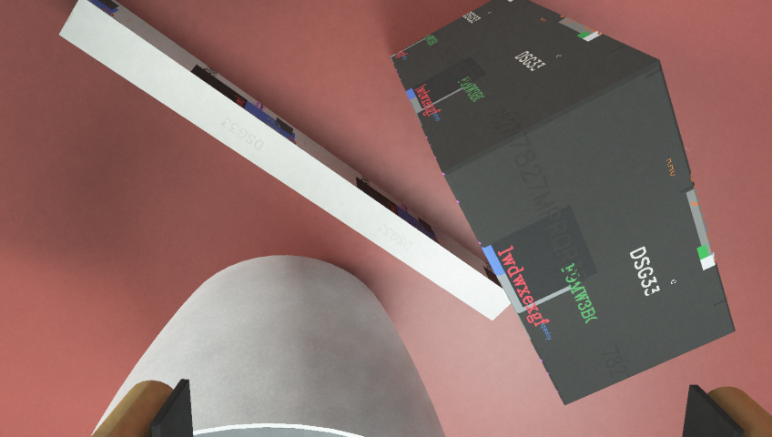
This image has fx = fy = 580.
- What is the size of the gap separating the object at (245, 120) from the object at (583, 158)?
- 1.3 cm.
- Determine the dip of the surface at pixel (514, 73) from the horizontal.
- 90 degrees.
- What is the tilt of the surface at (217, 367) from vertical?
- 5 degrees.
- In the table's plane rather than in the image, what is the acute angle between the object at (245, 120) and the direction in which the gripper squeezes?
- 39 degrees.
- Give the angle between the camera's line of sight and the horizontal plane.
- 61 degrees.
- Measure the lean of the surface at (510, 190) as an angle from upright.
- 90 degrees.
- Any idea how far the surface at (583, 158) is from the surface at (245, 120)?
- 12.4 cm.
